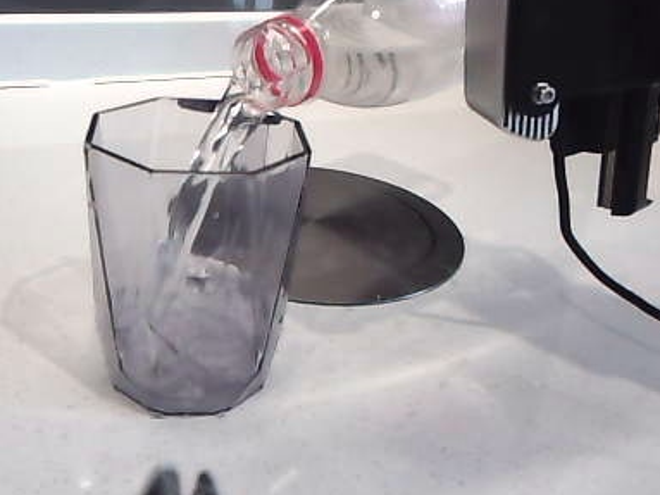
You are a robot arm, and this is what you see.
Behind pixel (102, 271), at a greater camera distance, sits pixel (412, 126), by 0.356 meters.
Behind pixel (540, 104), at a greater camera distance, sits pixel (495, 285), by 0.144 meters.
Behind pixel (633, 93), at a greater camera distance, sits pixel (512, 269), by 0.120 meters.
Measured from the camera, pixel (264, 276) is 0.275 meters away.
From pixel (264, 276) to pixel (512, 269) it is 0.194 meters.
